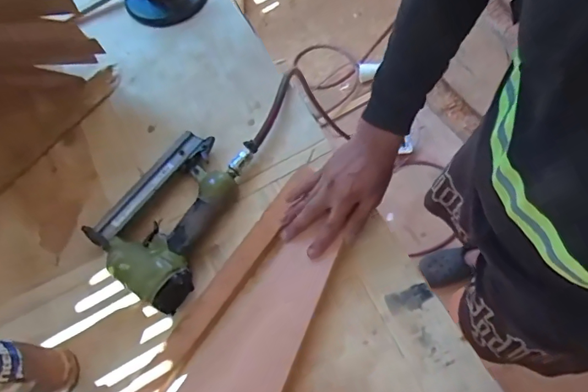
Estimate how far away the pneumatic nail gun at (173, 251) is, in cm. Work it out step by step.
Endpoints: (252, 141), (124, 287)
True size ≈ 26.5 cm
Size in pixels = √((252 - 124)² + (287 - 141)²) = 194 px
Focal length ≈ 440 px
Distance from the camera = focal length × true size / size in pixels = 440 × 26.5 / 194 = 60.1 cm
